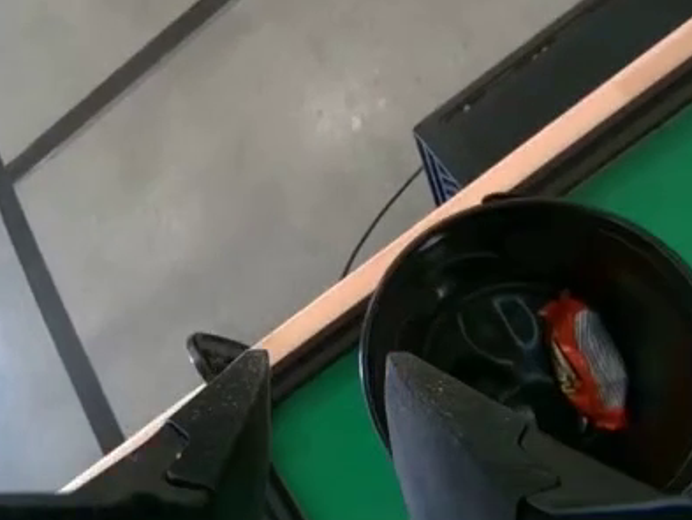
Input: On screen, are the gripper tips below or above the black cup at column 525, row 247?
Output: In the photo, the gripper tips are below the black cup at column 525, row 247.
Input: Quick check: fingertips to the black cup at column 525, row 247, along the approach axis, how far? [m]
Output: Something like 0.192 m.
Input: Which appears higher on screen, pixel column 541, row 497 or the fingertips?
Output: In the picture, the fingertips appear higher than pixel column 541, row 497.
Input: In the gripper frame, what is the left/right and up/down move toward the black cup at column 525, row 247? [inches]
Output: You'd move 4.7 in right and 1.3 in down.
